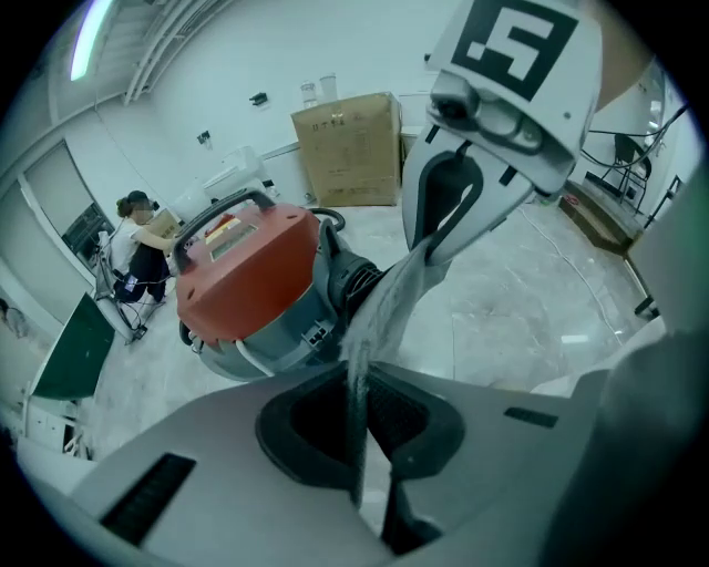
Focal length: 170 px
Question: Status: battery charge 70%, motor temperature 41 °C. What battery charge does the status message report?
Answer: The reported battery charge is 70%.

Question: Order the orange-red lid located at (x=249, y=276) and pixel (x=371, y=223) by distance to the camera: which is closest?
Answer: the orange-red lid located at (x=249, y=276)

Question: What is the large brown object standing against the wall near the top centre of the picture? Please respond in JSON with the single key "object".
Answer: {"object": "cardboard box"}

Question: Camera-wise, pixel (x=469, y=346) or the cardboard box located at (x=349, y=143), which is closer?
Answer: pixel (x=469, y=346)

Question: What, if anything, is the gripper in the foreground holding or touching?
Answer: The gripper is holding a strip of greyish, cloth-like material.

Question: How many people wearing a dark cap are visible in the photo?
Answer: One person

